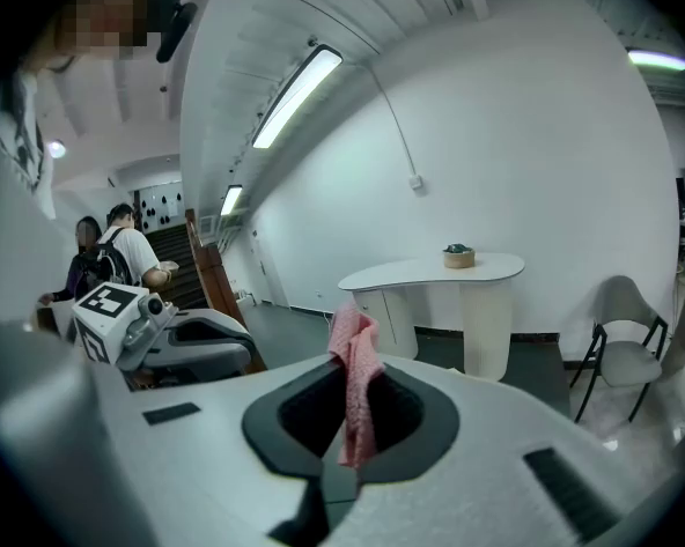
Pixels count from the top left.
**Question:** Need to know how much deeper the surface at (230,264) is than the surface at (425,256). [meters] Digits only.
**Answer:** 3.49

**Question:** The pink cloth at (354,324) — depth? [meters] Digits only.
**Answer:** 0.12

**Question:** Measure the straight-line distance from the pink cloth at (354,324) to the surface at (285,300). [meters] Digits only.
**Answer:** 3.94

